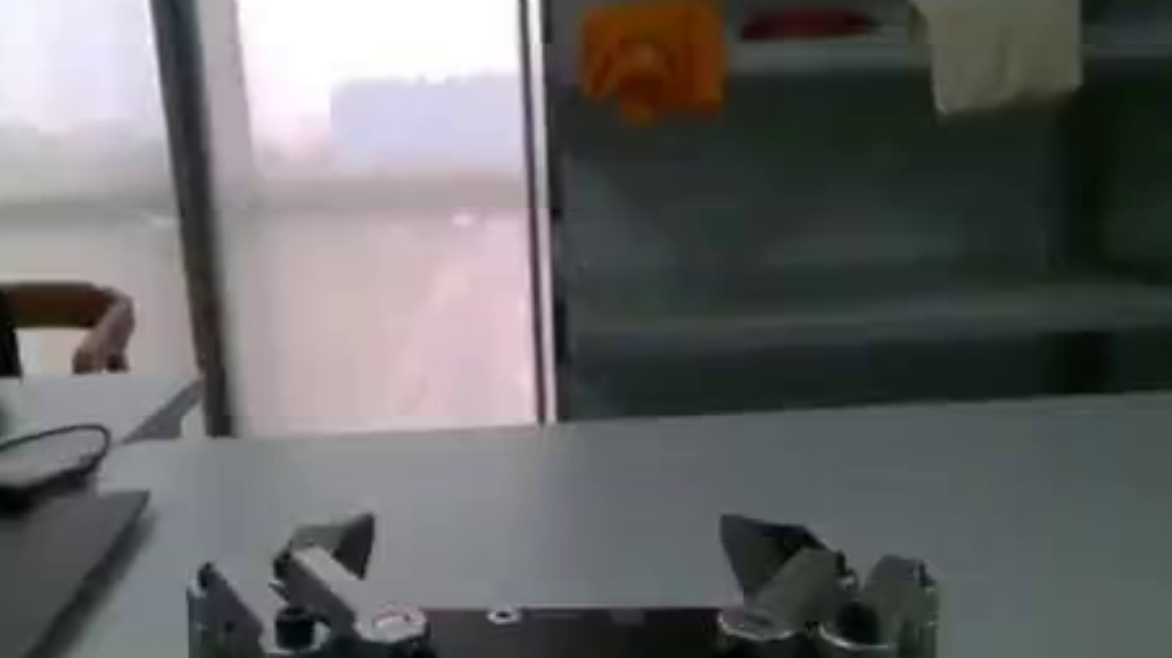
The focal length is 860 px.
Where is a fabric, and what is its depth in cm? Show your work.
Pixel: (997, 29)
Edges: (931, 54), (1079, 35)
Apparent size = sqrt((1079 - 931)**2 + (54 - 35)**2) = 149 px
Physical size ~ 19.2 cm
Depth = focal length * physical size / apparent size = 860 * 19.2 / 149 = 110.8 cm
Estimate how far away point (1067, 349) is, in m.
1.490
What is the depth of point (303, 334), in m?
1.783
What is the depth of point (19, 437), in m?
0.650
